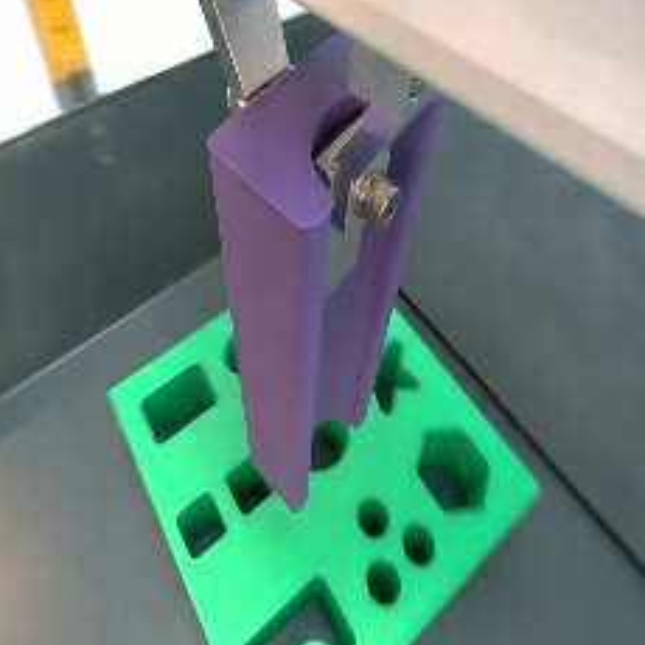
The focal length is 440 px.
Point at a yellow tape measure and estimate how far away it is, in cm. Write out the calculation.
Position in the image: (46, 29)
Endpoints: (41, 43), (78, 31)
Size in the image = sqrt((78 - 41)**2 + (43 - 31)**2) = 39 px
Real size ~ 3.1 cm
Distance from the camera = focal length * real size / size in the image = 440 * 3.1 / 39 = 35.0 cm
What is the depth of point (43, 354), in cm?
40.2
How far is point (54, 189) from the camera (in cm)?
35.6
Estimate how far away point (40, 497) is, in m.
0.35
